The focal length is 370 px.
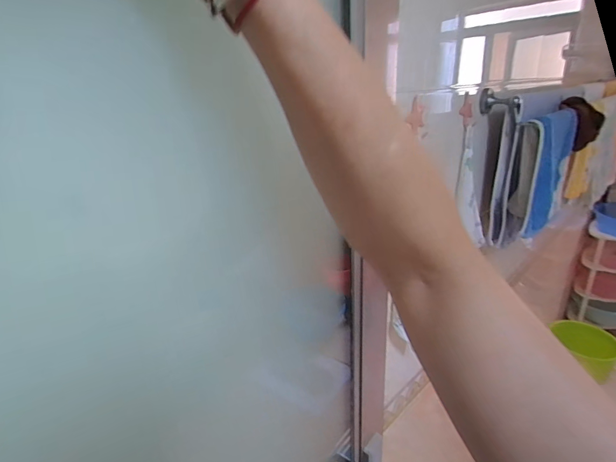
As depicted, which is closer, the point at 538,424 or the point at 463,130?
the point at 538,424

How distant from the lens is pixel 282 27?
179mm

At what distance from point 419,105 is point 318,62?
0.42 metres

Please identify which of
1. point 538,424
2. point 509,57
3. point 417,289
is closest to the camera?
point 538,424

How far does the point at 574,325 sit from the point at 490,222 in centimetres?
199.2

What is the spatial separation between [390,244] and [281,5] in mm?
148

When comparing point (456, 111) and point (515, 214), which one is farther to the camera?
point (515, 214)

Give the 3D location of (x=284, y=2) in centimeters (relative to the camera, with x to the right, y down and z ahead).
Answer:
(-1.1, -10.9, 17.7)

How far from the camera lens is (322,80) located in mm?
195

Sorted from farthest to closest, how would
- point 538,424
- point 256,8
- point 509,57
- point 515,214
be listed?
point 509,57
point 515,214
point 538,424
point 256,8

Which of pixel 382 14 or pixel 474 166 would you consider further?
pixel 474 166

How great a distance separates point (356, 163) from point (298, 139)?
44 millimetres

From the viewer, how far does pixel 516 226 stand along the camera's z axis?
32.64 inches

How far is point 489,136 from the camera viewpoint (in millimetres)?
798

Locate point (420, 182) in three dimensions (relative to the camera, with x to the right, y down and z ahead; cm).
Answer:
(6.9, -3.0, 22.7)

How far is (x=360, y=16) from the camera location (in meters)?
0.31

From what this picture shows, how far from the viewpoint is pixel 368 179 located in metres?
0.22

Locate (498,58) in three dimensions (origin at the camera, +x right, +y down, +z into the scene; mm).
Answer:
(1136, -1024, 2200)

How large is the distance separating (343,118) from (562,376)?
0.19m

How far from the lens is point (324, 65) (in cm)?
19.4

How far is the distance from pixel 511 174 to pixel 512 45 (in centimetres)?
186.3

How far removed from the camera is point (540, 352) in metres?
0.22

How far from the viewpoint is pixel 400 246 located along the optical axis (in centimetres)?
23.7
